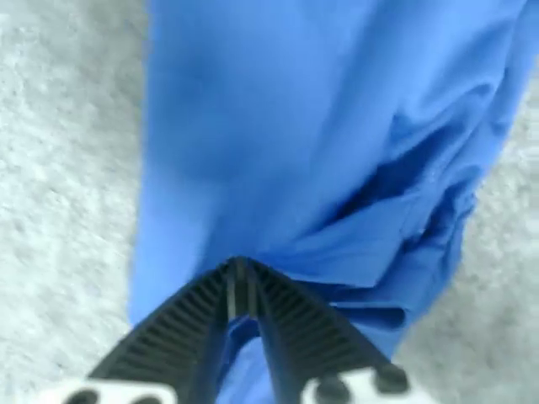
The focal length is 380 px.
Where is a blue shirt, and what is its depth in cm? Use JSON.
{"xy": [324, 135], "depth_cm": 14.6}
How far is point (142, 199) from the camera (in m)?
0.17
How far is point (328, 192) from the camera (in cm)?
14.9
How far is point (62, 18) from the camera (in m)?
0.15
